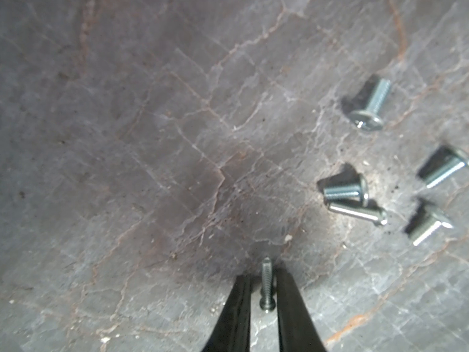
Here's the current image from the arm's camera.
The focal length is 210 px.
Operator: Does the seemingly threaded screw seen at [375, 215] lie left or right of the jaws?
Robot: right
Operator: Does the robot need to move its hand up or down, as its camera sees things, to point at the seemingly threaded screw seen at [375, 215]?
Robot: up
Operator: depth from camera for the long silver screw seen at [267, 302]
Robot: 3.8 inches
